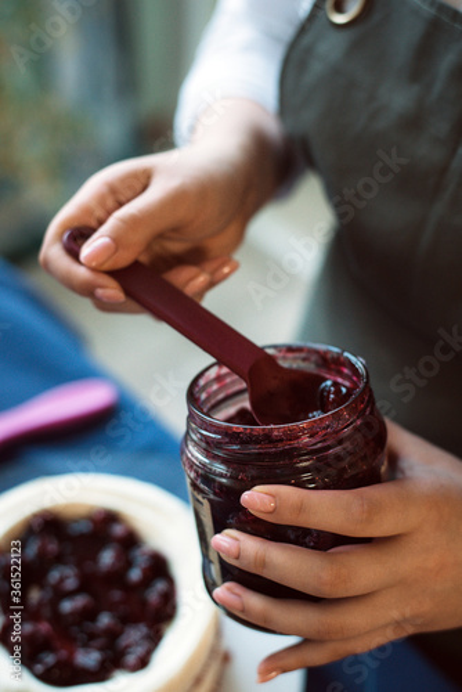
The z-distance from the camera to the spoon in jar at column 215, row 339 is 0.476 metres.
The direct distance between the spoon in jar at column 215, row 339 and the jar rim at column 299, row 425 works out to 0.070 metres.
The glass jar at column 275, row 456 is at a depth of 0.429 metres.
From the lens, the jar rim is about 0.427 metres away.
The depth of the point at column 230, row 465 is 0.438 metres.
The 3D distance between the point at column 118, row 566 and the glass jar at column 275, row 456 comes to 0.202 metres.
